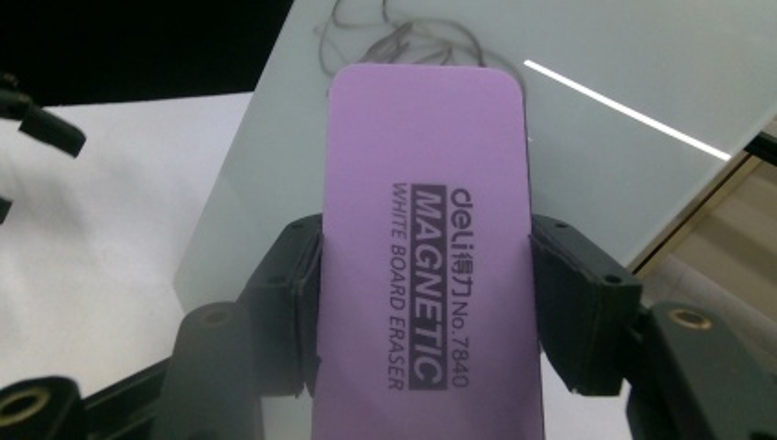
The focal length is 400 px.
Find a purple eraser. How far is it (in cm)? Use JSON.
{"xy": [429, 347], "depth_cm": 8.5}
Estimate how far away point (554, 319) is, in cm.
8.1
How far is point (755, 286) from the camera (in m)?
1.193
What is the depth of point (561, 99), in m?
0.142
